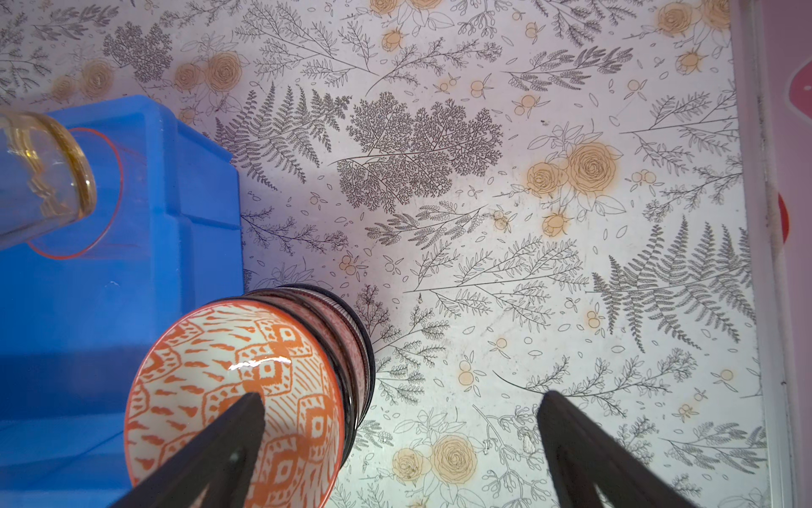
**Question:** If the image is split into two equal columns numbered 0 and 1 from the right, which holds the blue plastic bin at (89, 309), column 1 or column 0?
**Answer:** column 1

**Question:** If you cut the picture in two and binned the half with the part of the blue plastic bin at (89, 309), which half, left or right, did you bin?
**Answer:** left

